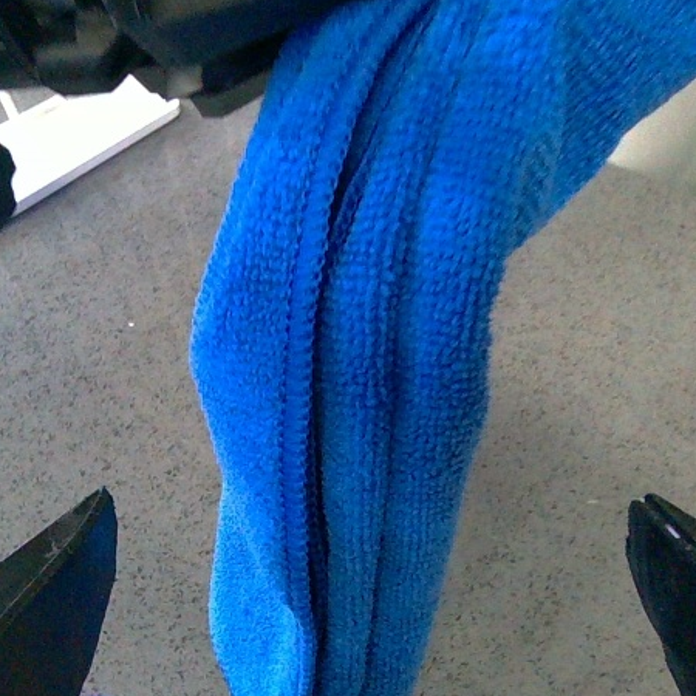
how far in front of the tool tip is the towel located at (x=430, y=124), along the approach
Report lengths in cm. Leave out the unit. 1.4
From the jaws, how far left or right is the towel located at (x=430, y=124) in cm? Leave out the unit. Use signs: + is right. 0.9
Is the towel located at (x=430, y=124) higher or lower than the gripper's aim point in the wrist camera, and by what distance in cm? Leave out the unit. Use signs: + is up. 5.7
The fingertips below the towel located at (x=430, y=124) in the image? yes
